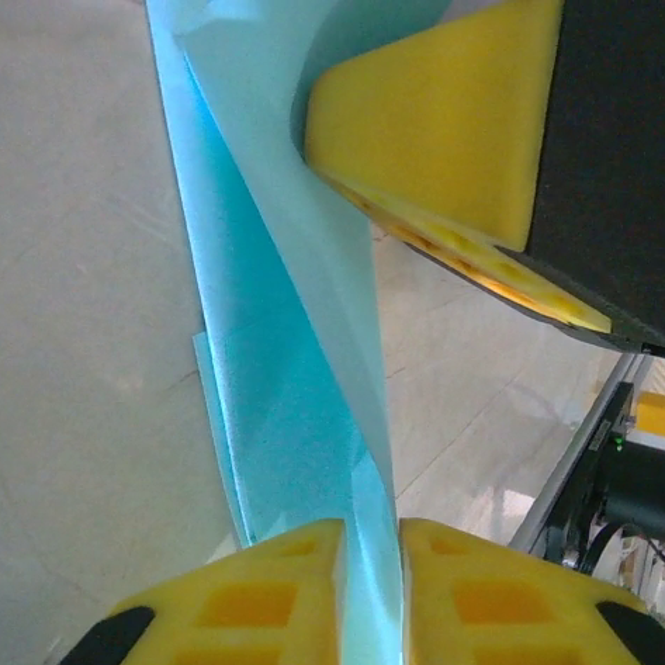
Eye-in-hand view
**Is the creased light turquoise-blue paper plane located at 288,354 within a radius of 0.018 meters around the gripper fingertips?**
no

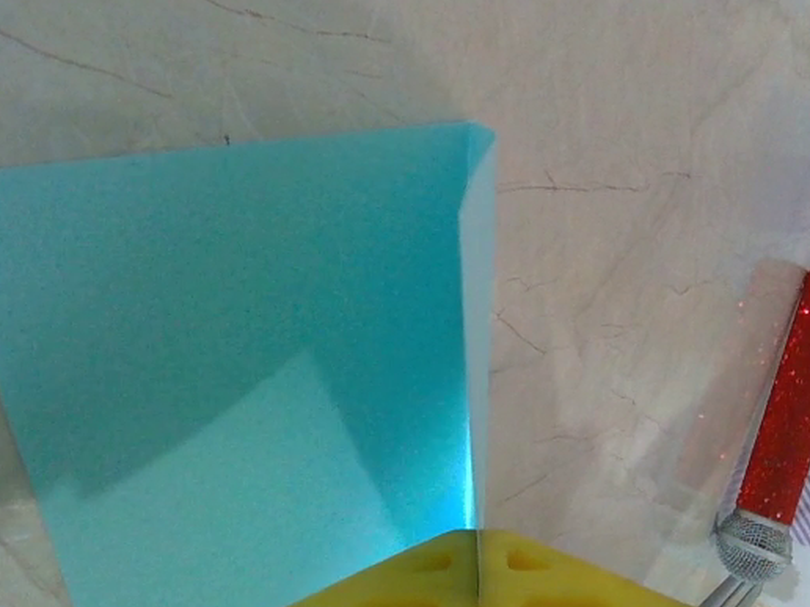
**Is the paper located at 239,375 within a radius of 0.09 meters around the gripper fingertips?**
yes

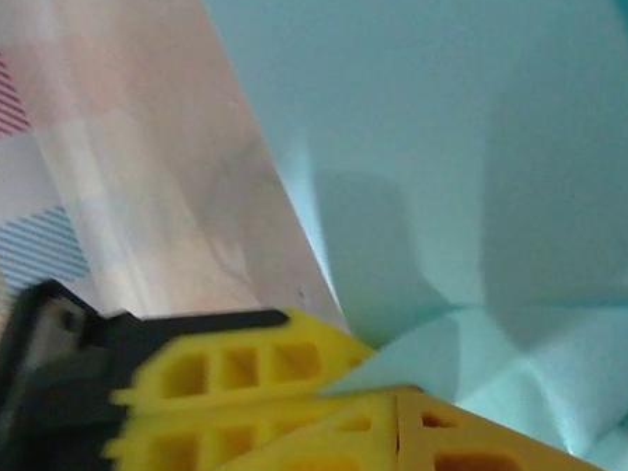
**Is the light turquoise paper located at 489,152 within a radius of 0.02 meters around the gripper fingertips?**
no

